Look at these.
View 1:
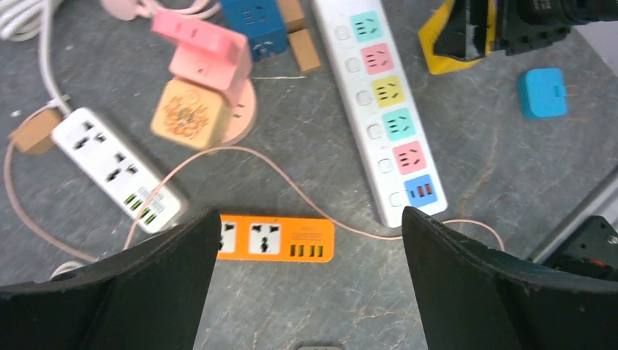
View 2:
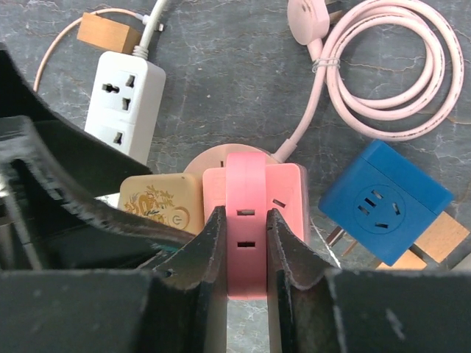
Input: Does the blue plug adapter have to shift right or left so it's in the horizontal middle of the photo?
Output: Left.
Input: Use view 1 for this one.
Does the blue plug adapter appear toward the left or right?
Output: Right.
